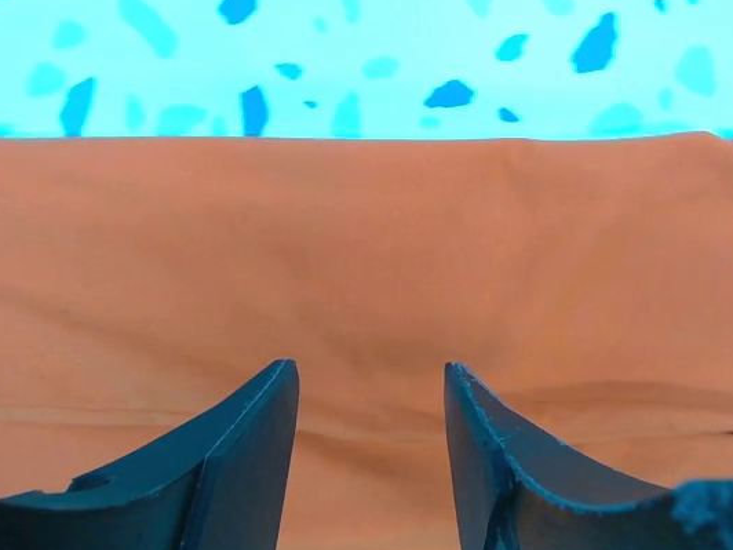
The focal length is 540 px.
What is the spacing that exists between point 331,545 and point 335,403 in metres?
0.064

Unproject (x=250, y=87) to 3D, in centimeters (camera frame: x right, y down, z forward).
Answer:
(-4.6, -7.5, 21.8)

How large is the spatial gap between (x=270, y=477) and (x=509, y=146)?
0.152m

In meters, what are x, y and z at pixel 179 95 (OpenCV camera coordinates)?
(-0.075, -0.072, 0.222)

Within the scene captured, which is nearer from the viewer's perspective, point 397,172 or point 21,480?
point 397,172

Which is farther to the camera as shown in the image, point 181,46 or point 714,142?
point 181,46

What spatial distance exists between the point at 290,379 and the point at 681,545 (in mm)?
109

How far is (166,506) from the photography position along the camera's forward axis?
63mm

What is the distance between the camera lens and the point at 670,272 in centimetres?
20.4

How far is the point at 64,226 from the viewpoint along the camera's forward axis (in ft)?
0.751

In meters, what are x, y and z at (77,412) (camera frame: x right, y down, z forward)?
(-0.122, 0.058, 0.231)

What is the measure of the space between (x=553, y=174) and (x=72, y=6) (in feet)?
0.671

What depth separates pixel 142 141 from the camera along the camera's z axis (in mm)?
223

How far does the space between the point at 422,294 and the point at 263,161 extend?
3.26 inches

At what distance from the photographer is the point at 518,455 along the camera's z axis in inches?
3.22

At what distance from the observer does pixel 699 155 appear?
7.81 inches

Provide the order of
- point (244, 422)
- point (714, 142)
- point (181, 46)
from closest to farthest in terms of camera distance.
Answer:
point (244, 422) → point (714, 142) → point (181, 46)

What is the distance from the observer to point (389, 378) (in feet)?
0.724

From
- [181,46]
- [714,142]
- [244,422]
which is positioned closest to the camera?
[244,422]

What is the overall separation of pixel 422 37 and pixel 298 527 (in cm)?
20.9

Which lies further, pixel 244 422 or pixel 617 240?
pixel 617 240

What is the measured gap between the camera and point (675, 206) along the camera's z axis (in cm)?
20.1

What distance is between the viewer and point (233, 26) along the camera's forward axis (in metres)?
0.217
